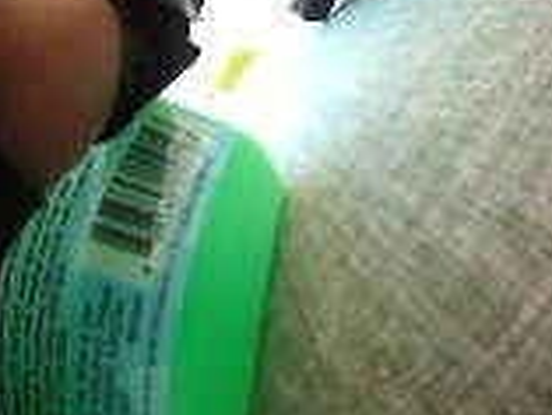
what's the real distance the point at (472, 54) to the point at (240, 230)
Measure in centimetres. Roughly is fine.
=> 6 cm
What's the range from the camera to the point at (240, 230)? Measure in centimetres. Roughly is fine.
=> 7 cm
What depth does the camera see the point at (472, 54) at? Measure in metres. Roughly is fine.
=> 0.04 m
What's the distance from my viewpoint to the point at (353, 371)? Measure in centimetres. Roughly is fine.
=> 3 cm
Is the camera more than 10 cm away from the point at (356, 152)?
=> no
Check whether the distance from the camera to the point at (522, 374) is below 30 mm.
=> yes
